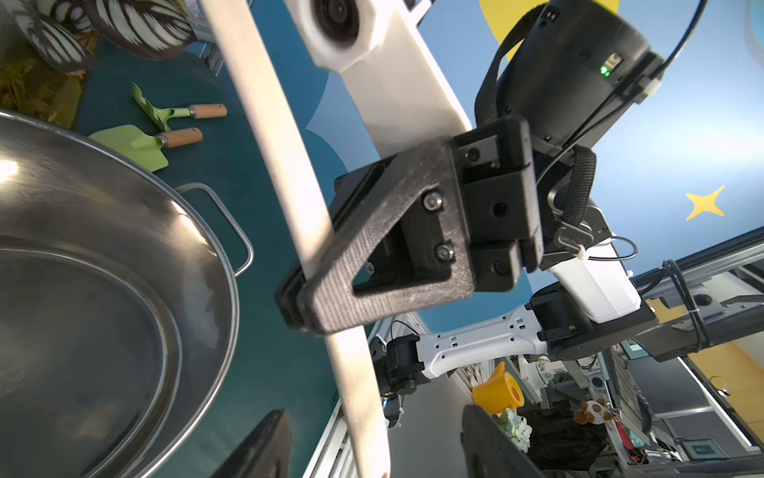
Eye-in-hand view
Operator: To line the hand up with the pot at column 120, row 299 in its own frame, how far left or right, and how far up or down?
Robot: left 30.2cm, down 10.0cm
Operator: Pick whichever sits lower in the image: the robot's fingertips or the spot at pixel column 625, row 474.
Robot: the spot at pixel column 625, row 474
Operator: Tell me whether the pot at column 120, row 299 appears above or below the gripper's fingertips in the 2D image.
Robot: above
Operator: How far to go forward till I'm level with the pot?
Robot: 19.2cm
